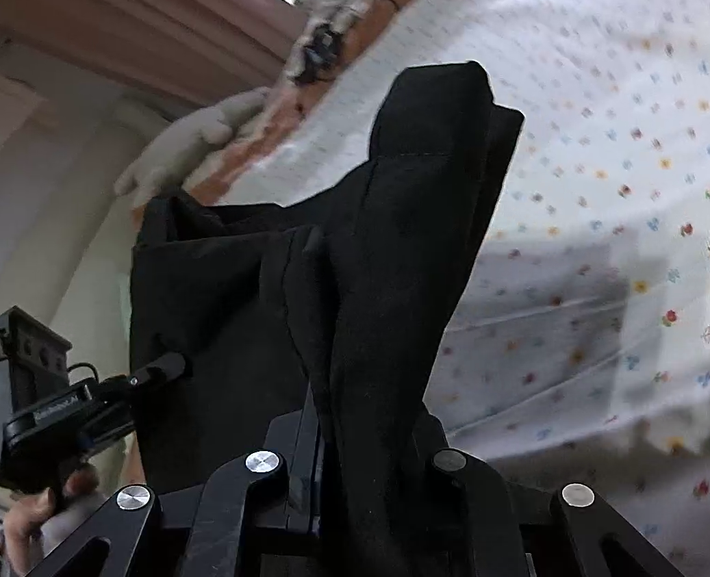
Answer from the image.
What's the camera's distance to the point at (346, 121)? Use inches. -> 26 in
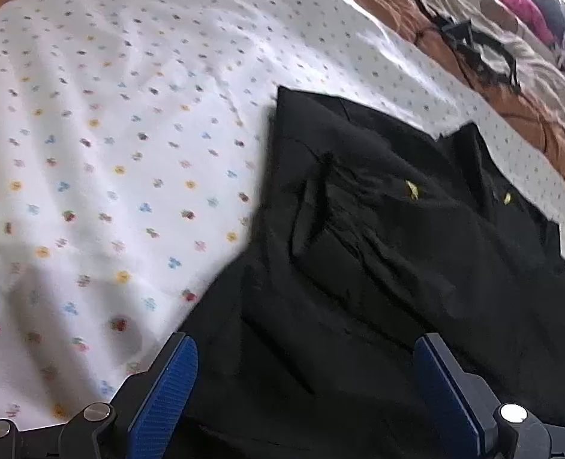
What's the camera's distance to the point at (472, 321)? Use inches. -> 10 in
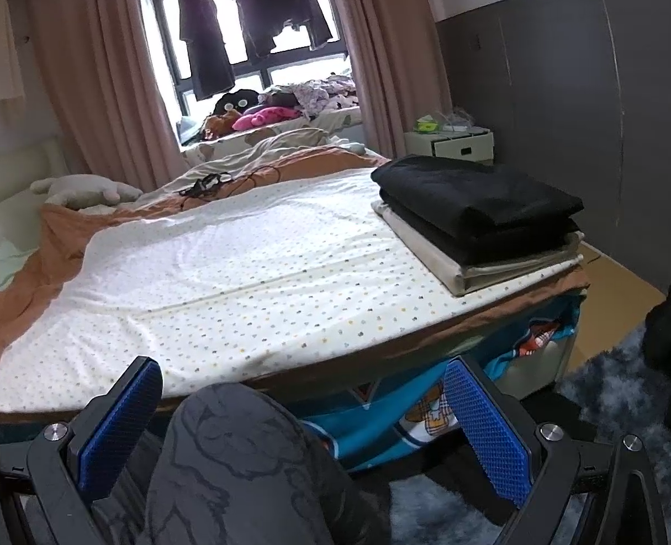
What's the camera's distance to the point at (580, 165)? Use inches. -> 47 in
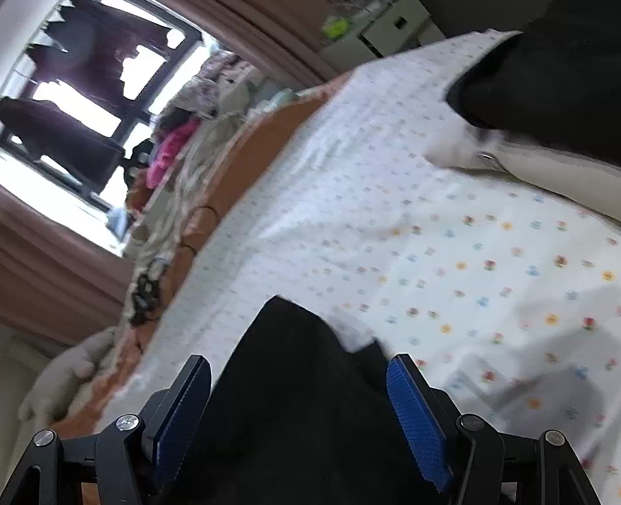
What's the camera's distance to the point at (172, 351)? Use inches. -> 24 in
